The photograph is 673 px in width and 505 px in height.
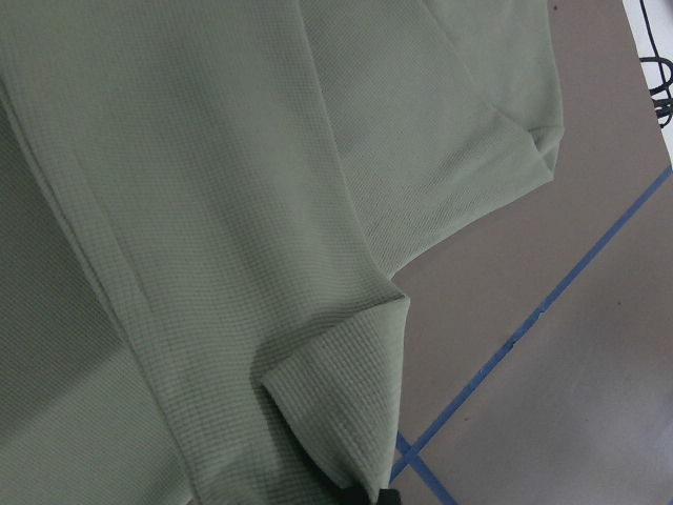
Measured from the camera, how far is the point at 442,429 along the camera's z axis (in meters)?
0.410

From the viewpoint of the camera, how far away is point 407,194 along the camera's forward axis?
0.353 meters

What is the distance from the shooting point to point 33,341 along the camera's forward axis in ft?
0.838

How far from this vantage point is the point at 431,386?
1.301 feet

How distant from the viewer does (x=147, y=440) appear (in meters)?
0.290

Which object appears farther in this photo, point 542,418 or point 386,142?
point 542,418

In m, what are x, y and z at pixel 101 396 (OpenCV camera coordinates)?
(-0.133, 0.079, 0.275)

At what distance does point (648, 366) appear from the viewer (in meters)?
0.546

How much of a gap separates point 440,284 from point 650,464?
0.425 meters

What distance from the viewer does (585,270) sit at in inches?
18.32

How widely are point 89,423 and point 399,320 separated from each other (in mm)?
191

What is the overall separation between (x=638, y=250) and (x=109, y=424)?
0.504 metres

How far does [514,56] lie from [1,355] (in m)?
0.397

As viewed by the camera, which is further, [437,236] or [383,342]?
[437,236]

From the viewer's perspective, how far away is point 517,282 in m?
0.425

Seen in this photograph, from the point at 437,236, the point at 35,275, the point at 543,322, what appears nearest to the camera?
the point at 35,275

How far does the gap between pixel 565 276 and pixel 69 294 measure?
1.323ft

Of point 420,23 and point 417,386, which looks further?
point 417,386

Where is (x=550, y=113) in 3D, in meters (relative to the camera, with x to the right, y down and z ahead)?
(0.178, -0.119, 0.407)

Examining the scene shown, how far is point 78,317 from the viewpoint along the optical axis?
0.264m

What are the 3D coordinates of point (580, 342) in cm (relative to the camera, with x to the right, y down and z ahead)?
(24.0, 8.6, 48.1)

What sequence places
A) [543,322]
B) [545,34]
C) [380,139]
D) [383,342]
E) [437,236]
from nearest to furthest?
[383,342]
[380,139]
[437,236]
[545,34]
[543,322]

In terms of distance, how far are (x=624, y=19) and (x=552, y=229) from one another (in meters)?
0.201
